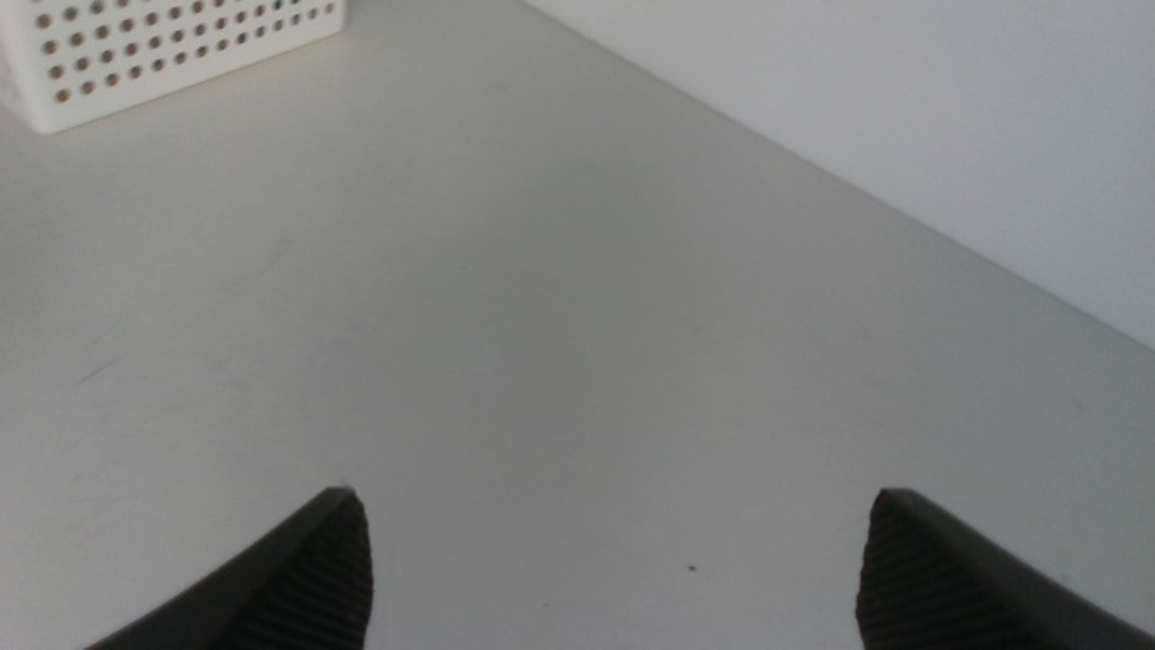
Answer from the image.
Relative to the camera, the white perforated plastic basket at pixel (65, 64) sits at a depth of 49.8 centimeters.
